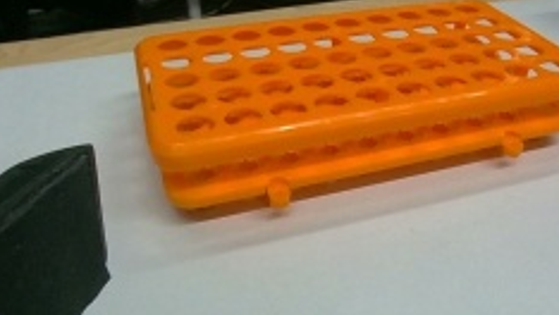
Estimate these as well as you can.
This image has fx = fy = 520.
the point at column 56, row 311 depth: 78 millimeters
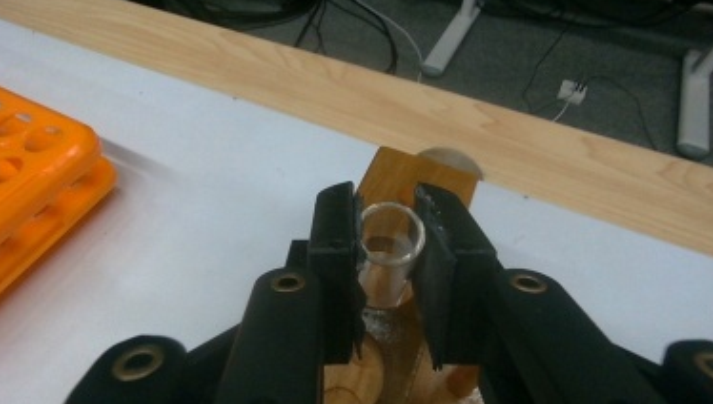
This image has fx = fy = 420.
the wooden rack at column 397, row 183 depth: 134 millimeters
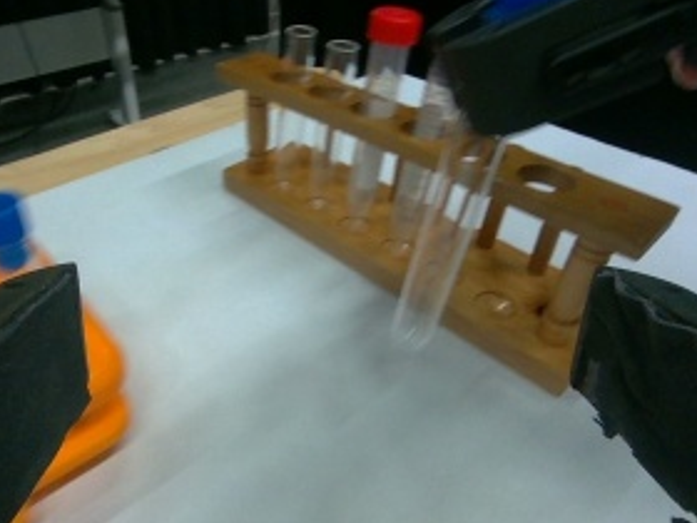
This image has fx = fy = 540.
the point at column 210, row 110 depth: 511 millimeters
